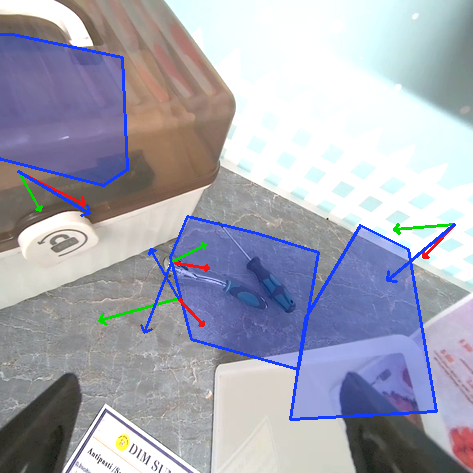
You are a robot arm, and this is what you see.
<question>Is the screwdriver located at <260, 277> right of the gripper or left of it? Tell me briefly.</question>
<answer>Going by the photo, right.</answer>
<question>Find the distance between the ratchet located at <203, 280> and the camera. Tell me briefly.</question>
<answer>Close to 36.6 centimetres.</answer>
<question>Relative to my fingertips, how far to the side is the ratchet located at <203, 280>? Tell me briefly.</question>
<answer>Approximately 0.5 centimetres to the left.</answer>
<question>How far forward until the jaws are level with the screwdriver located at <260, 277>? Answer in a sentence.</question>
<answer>I'd say 26.1 centimetres.</answer>
